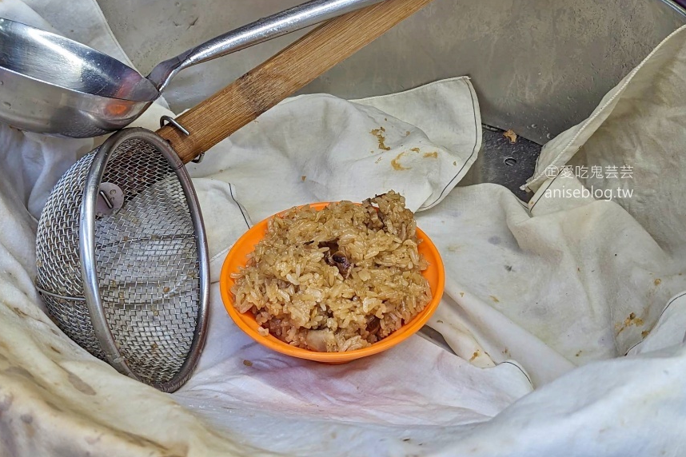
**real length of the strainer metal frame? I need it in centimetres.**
about 13.1cm

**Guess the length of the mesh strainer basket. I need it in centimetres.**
about 13.9cm

